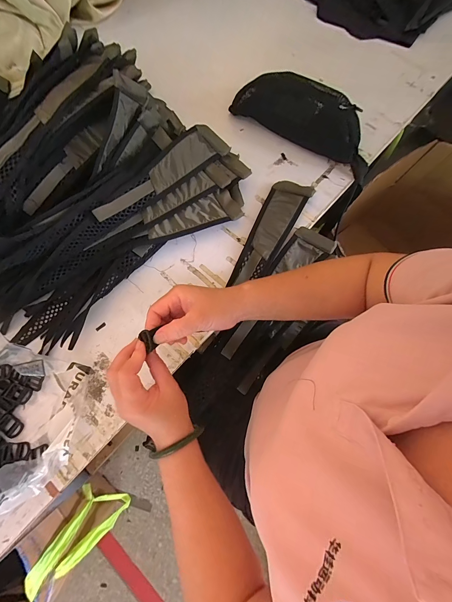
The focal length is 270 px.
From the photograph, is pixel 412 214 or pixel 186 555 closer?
pixel 186 555

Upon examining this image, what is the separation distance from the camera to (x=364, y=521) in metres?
0.199

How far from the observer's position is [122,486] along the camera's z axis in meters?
1.042

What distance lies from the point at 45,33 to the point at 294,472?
39.98 inches

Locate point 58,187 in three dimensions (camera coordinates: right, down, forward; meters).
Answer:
(-0.303, -0.205, 0.458)

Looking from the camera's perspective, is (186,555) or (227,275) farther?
(227,275)

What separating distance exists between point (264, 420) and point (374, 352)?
0.173 metres

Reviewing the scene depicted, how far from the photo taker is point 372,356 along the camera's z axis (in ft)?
0.884

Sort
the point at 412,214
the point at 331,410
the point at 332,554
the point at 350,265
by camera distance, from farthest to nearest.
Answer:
the point at 412,214 > the point at 350,265 > the point at 331,410 > the point at 332,554

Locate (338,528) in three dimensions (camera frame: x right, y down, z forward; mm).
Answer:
(76, 159, 206)

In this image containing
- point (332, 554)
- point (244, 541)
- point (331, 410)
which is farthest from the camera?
point (244, 541)

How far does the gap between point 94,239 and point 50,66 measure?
30.7 centimetres

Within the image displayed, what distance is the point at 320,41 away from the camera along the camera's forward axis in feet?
2.467

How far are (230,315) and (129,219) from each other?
0.906ft

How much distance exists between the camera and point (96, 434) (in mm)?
428

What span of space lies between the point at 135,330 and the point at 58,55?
491mm

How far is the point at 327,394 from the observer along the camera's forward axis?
286mm

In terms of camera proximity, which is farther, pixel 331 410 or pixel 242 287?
pixel 242 287

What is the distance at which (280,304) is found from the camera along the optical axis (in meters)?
0.372

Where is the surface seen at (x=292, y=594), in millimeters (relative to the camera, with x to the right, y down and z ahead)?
(44, 201, 201)

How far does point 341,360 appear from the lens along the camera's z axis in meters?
0.299

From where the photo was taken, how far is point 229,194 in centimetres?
52.4

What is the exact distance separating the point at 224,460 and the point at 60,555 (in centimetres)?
51.7
